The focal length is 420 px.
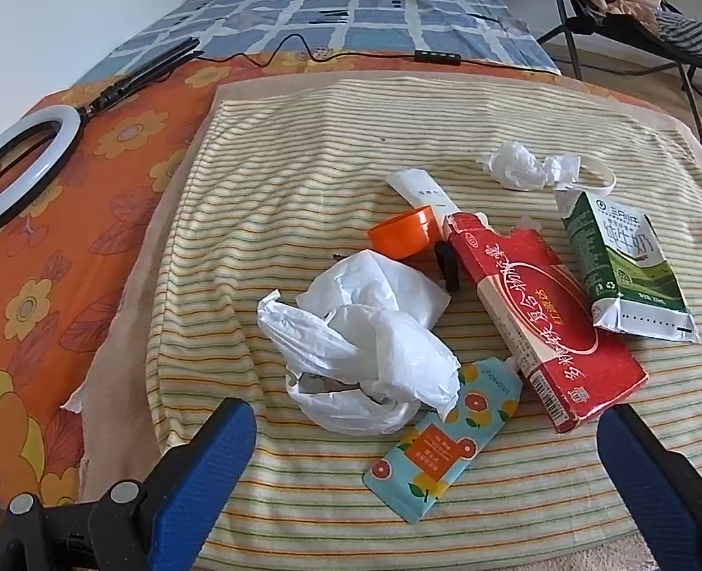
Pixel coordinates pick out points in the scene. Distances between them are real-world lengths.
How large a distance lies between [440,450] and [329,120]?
31.7cm

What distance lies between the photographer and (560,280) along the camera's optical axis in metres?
0.245

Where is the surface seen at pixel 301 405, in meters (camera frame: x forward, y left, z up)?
(0.197, 0.025, -0.057)

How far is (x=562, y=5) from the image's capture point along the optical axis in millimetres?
1055

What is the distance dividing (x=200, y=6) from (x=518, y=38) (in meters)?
0.887

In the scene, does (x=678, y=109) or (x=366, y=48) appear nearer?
(x=366, y=48)

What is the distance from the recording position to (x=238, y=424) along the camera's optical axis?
0.346 ft

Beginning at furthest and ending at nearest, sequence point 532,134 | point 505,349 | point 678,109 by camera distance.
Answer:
point 678,109 > point 532,134 > point 505,349

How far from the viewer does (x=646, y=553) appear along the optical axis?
6.27 inches

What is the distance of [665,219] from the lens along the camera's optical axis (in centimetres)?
32.0

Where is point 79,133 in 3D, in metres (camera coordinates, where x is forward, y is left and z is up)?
(0.453, 0.373, 0.196)

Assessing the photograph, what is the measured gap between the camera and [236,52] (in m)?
0.654

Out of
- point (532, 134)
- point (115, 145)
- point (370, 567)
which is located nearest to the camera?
point (370, 567)

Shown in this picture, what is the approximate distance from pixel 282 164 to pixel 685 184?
0.432 m

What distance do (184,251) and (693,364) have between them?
15.29 inches

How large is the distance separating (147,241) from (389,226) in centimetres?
20.3

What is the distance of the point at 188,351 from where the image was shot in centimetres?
24.9

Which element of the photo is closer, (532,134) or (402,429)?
(402,429)

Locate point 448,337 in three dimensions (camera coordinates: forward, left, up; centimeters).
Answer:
(25.3, -5.9, -3.2)

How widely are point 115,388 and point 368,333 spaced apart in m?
0.169

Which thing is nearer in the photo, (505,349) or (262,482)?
(262,482)

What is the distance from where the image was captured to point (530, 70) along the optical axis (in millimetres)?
560

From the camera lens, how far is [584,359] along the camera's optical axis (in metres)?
0.207
